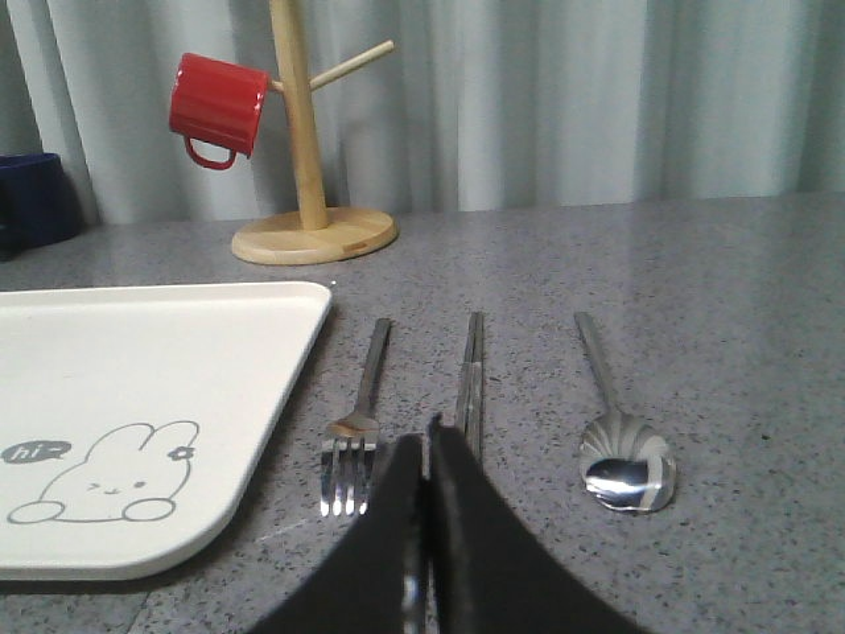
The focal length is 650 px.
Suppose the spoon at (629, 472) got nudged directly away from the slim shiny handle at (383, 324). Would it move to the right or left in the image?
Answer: right
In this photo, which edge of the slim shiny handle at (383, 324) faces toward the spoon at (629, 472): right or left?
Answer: right
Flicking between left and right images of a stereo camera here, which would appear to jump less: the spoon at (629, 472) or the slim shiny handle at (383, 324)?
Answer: the slim shiny handle
